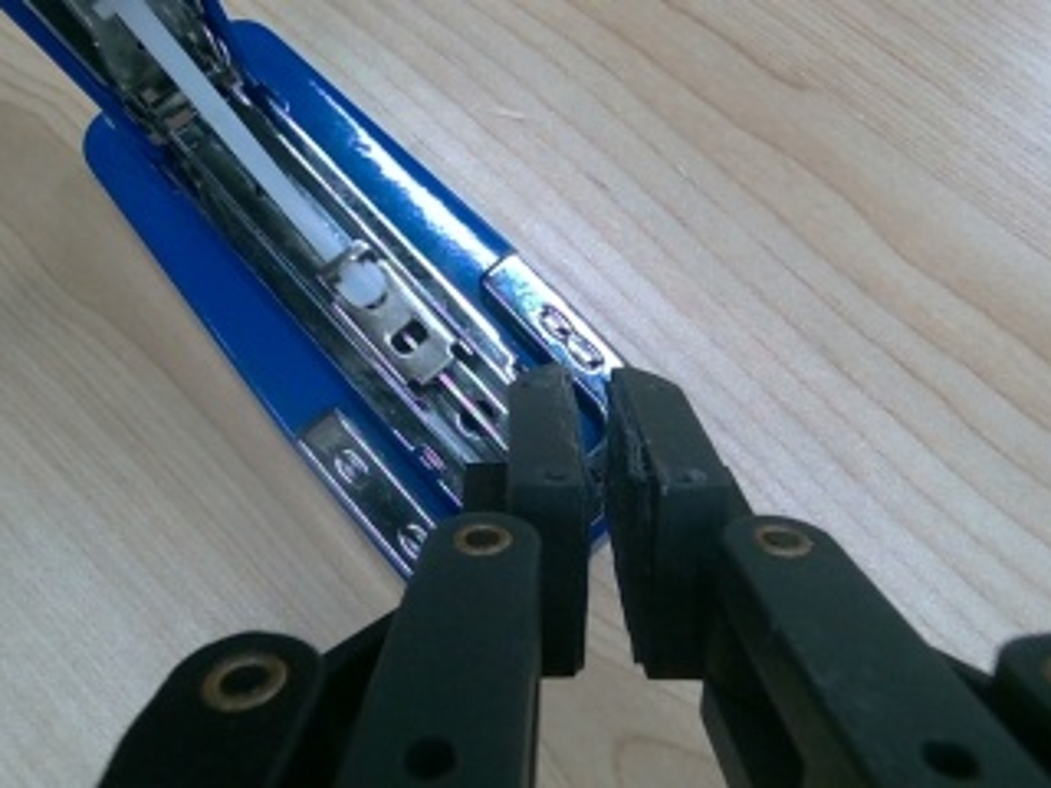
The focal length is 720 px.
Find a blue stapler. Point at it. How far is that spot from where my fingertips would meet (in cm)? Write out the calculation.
Where the fingertips would meet: pixel (587, 435), depth: about 11.2 cm
Blue stapler: pixel (376, 306), depth: about 11.7 cm
Ahead = object depth - fingertip depth = 11.7 - 11.2 = 0.5 cm
Right of the fingertips: about -3.4 cm
Down from the fingertips: about -2.1 cm
Distance = sqrt(ahead^2 + right^2 + down^2) = sqrt(0.5^2 + (-3.4)^2 + (-2.1)^2) = 4.0 cm
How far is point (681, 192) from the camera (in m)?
0.152
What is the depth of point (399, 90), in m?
0.159
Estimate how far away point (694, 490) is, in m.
0.072
